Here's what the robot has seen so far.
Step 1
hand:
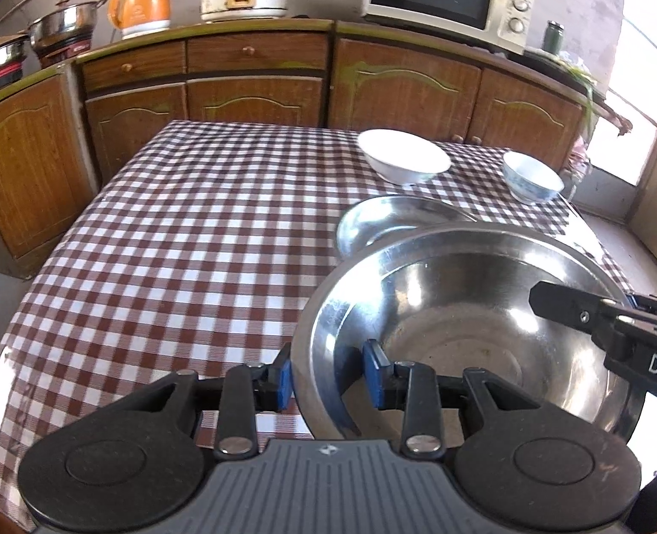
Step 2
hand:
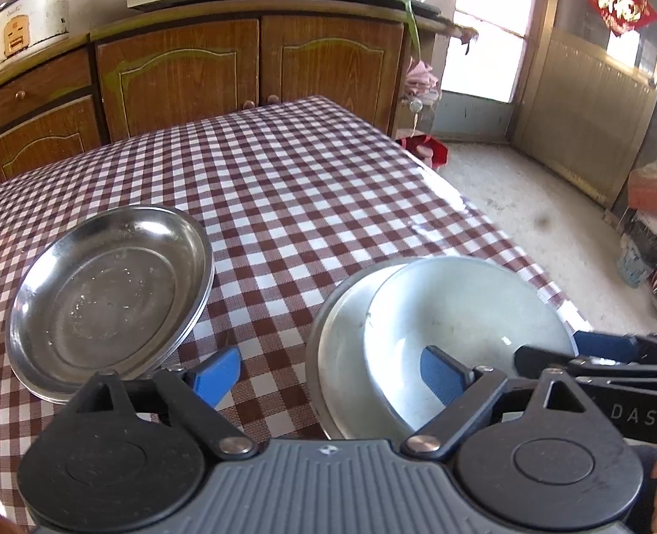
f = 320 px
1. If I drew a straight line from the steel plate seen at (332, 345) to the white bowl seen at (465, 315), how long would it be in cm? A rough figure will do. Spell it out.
Eight centimetres.
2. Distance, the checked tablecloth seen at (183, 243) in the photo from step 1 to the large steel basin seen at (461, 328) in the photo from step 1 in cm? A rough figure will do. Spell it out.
Thirty-one centimetres.
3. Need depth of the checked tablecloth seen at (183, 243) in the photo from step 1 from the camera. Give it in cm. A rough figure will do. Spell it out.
Thirty-five centimetres.
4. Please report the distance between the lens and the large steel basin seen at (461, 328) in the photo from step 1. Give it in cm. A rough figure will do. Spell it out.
Seventeen centimetres.
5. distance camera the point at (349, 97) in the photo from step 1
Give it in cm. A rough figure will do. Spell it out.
Seventy-four centimetres.
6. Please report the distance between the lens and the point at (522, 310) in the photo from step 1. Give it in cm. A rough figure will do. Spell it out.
Sixteen centimetres.
